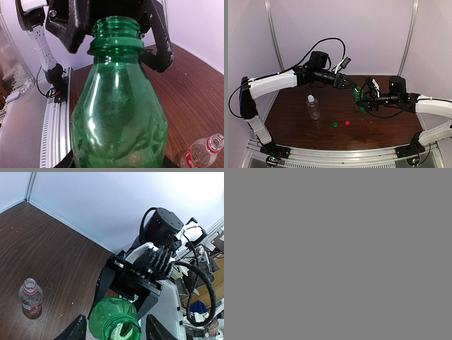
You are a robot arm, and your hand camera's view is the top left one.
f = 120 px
EE vertical move in image to aim at the green bottle near (x=117, y=115): up
